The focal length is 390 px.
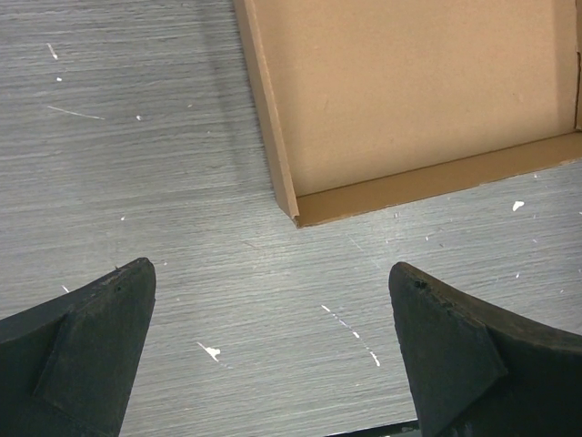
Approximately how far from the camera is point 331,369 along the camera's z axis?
33.8 cm

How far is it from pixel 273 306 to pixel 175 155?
140 millimetres

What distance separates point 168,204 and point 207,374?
0.474ft

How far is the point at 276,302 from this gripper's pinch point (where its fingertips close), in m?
0.175

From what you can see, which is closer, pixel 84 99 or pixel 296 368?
pixel 84 99

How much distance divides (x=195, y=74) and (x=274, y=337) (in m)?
0.211

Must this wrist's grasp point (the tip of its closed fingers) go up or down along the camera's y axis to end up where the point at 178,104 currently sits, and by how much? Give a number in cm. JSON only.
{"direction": "up", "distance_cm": 9.9}

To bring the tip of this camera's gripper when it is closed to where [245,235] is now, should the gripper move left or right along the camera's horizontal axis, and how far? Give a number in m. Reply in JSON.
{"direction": "left", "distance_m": 0.027}

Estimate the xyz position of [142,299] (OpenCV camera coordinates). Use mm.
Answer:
(-50, 28, 131)

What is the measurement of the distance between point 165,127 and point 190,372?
195 millimetres

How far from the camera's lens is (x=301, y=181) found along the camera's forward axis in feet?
0.977

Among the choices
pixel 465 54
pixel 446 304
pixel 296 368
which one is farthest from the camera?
pixel 296 368

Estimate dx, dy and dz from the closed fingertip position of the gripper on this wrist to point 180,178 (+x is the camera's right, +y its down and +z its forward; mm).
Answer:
(-73, -48, 135)

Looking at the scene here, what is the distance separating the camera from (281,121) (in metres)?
0.286

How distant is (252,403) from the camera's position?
13.07 inches

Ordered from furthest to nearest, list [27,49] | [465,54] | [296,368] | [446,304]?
[296,368] > [465,54] > [27,49] > [446,304]

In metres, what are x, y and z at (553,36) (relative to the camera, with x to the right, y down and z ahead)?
(0.202, -0.140, 0.308)

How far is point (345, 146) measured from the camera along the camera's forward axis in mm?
298

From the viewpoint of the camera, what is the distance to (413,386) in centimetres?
12.3

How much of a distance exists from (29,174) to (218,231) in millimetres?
137

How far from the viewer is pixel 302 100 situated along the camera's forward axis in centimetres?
28.6

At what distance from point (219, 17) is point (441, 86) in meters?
0.171

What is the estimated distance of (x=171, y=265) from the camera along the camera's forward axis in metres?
0.296

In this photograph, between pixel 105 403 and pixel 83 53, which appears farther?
pixel 83 53

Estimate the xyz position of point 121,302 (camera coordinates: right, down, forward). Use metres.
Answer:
(-0.050, 0.025, 0.113)

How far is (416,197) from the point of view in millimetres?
260

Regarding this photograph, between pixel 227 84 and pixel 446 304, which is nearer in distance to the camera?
pixel 446 304
